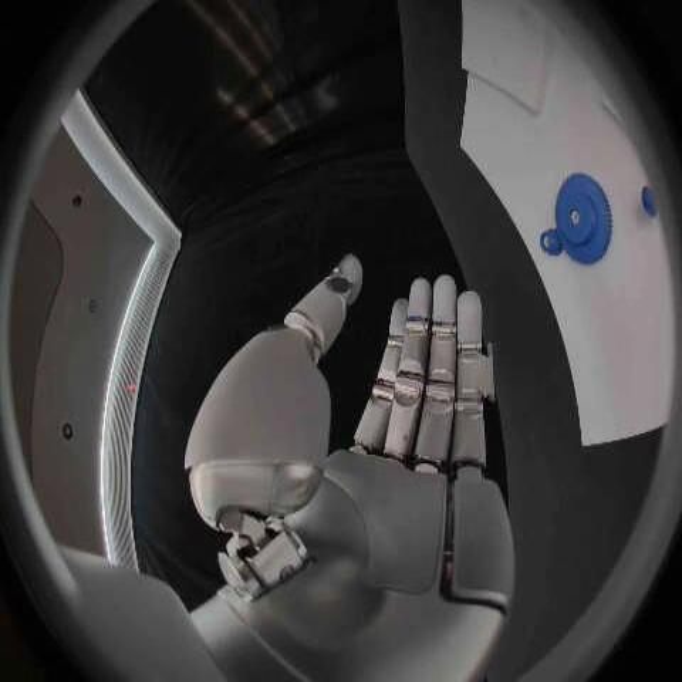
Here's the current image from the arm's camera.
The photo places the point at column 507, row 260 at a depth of 21.0 cm.
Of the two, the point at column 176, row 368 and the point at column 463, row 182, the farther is the point at column 176, row 368.
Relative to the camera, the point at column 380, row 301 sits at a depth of 65.6 cm.
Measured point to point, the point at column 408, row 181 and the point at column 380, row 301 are 57.9 cm apart.
